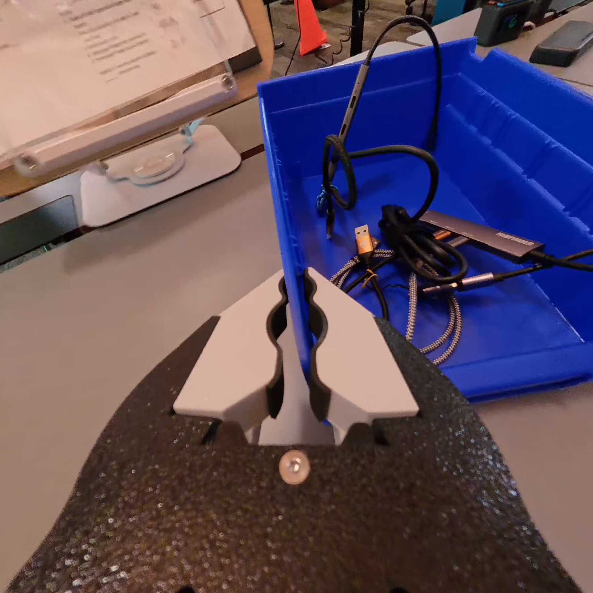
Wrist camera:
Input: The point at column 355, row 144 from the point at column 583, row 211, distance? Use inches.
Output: 8.4 inches.
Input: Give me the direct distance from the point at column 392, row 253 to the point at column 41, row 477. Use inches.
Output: 12.6 inches.
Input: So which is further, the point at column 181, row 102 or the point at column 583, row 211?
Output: The point at column 181, row 102.
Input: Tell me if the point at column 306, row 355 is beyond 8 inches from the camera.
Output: Nope.
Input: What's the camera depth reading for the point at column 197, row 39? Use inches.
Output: 9.3 inches.
